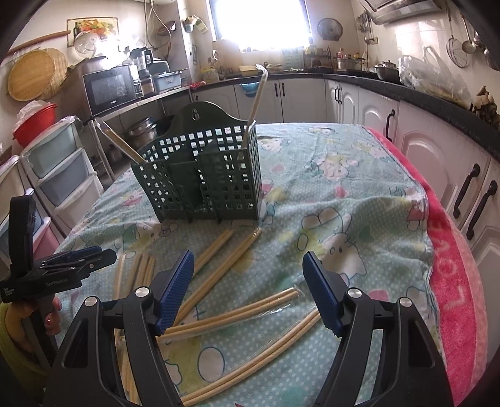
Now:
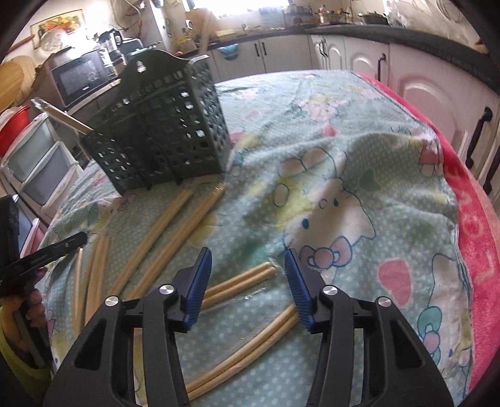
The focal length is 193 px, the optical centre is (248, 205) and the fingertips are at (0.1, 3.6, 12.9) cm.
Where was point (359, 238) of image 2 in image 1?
[354, 275]
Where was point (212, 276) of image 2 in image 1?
[254, 295]
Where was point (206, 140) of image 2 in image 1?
[250, 193]
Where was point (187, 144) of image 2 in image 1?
[233, 193]
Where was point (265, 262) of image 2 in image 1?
[291, 287]
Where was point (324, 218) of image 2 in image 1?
[332, 260]
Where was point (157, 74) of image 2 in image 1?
[209, 125]
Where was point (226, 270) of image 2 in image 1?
[264, 291]
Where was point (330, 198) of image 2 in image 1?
[337, 247]
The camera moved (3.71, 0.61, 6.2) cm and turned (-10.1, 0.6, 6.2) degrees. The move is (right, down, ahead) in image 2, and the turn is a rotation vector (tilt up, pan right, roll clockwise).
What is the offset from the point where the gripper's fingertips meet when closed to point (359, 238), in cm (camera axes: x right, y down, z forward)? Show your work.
Match in image 1: (354, 275)
Lens distortion: too large to triangulate
Depth ≈ 11.7 cm
Right of the camera ≈ 7.8 cm
Down from the camera ≈ 2.3 cm
Offset = (right, down, depth) - fingertips = (7.8, 2.3, 11.7) - (0.1, 3.6, 12.9) = (7.7, -1.3, -1.2) cm
Is that point where the fingertips would close? no
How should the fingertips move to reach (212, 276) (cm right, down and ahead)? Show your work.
Match in image 1: (254, 295)
Lens distortion: too large to triangulate
Depth ≈ 13.0 cm
Right of the camera ≈ -2.6 cm
Down from the camera ≈ 5.1 cm
Offset = (right, down, depth) - fingertips = (-2.6, 5.1, 13.0) - (0.1, 3.6, 12.9) = (-2.7, 1.5, 0.1) cm
Is that point where the fingertips would close? maybe
